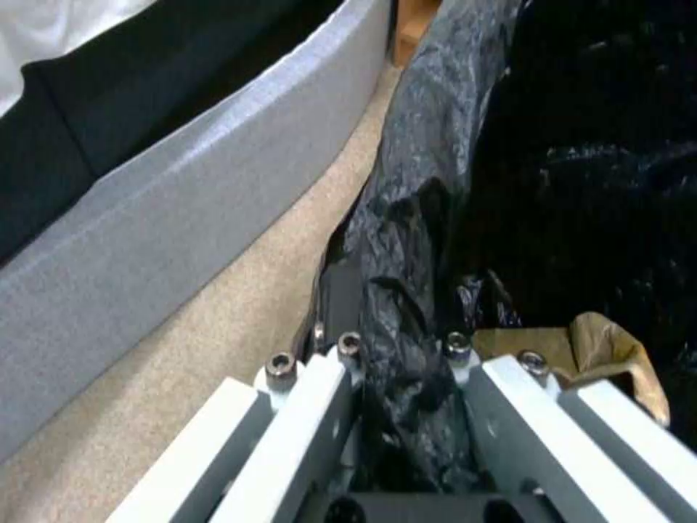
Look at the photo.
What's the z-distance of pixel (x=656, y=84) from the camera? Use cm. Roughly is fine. 17
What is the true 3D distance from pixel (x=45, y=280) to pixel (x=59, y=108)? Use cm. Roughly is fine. 14
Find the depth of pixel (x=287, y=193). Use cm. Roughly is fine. 62
